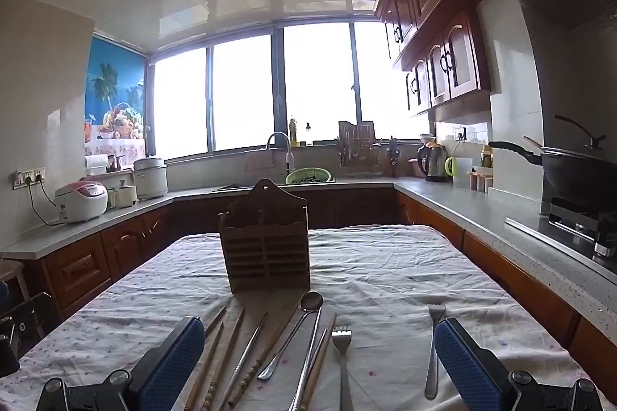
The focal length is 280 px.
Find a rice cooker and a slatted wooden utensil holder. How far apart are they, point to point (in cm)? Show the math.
Rice cooker: pixel (150, 171), depth ≈ 165.3 cm
Slatted wooden utensil holder: pixel (264, 227), depth ≈ 43.4 cm
Offset across the image ≈ 120.3 cm
Depth offset = 165.3 - 43.4 = 121.9 cm
Total distance = √(offset across the image² + depth offset²) = √(120.3² + 121.9²) = 171.3 cm
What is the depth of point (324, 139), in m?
2.220
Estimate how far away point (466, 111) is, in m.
1.424
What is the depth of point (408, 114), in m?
1.975
